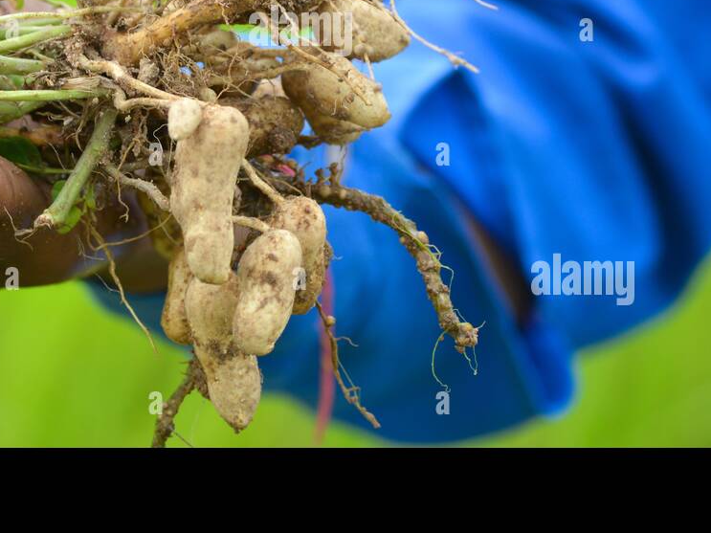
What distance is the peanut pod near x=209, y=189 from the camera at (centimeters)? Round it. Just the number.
33
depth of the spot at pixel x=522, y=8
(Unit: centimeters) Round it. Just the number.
52
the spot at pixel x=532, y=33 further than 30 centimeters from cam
Yes.
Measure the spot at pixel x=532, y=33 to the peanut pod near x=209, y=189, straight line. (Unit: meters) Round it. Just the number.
0.20
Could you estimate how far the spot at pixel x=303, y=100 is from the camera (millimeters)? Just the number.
373
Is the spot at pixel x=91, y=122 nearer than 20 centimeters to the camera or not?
No.
